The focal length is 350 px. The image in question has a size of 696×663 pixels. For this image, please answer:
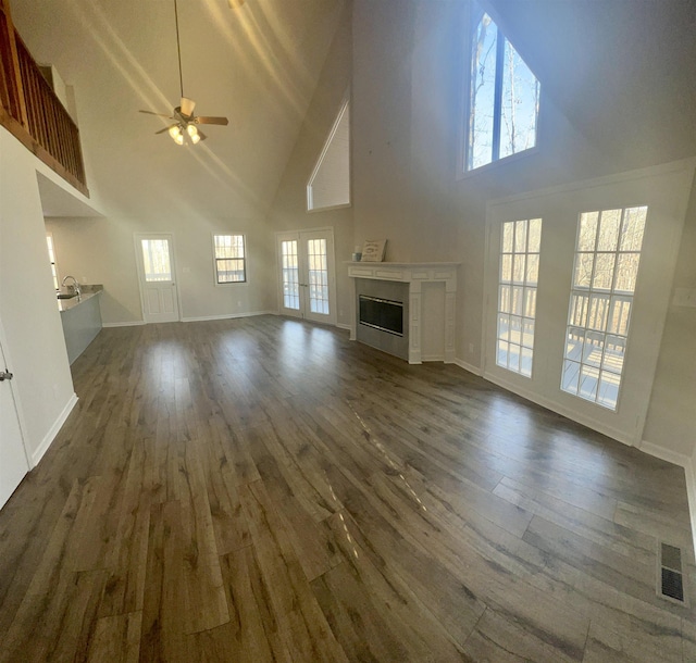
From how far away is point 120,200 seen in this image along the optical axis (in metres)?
7.44

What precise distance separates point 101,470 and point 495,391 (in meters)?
3.68

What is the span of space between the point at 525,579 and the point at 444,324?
3527 millimetres

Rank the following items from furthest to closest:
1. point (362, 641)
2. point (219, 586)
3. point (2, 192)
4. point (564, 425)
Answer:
point (564, 425)
point (2, 192)
point (219, 586)
point (362, 641)

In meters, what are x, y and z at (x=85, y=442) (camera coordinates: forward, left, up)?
(2.92, 2.22, -0.94)

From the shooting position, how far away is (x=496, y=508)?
2076mm

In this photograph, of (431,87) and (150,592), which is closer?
(150,592)

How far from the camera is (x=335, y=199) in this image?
7.44 meters

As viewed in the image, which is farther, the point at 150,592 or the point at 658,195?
the point at 658,195

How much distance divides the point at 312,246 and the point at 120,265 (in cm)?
444

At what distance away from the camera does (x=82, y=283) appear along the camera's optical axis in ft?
25.1

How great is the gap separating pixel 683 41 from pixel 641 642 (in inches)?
119

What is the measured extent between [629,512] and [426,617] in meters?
1.46

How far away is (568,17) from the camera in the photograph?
234 cm

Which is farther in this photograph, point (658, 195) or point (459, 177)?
point (459, 177)

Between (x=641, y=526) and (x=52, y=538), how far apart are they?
327 centimetres

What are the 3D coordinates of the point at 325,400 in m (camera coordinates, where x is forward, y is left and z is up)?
(3.68, 0.24, -0.74)

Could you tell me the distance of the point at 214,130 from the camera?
668 centimetres

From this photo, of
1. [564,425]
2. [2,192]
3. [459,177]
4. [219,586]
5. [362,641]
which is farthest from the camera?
[459,177]

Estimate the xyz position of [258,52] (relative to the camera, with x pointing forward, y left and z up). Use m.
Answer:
(5.85, 1.52, 4.73)

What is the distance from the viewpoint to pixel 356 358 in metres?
5.22

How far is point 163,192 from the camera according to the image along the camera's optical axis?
769 cm

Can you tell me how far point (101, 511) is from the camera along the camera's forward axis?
2115 mm
